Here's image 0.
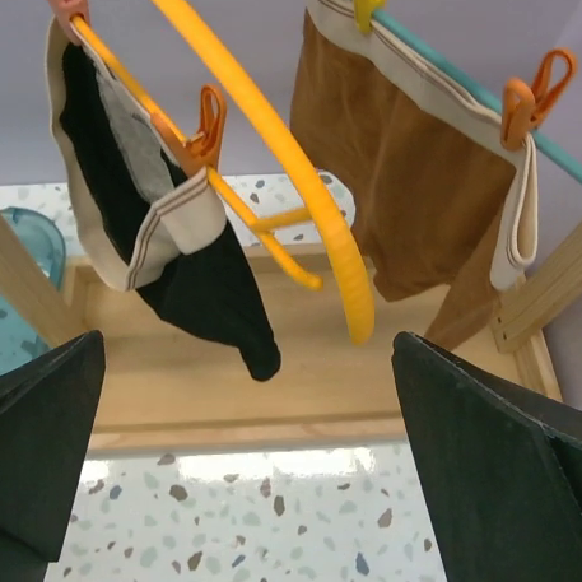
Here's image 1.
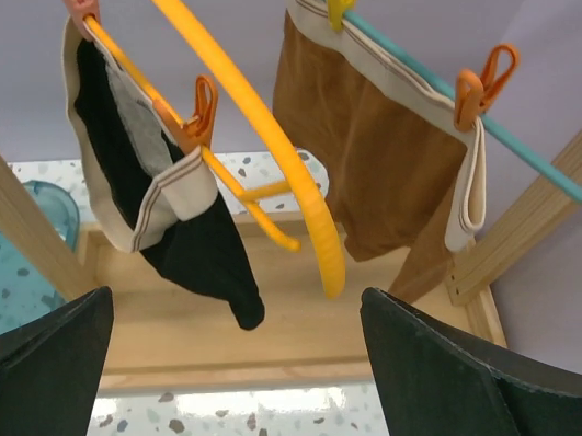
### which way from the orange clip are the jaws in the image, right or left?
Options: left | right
left

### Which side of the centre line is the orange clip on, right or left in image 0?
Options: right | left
right

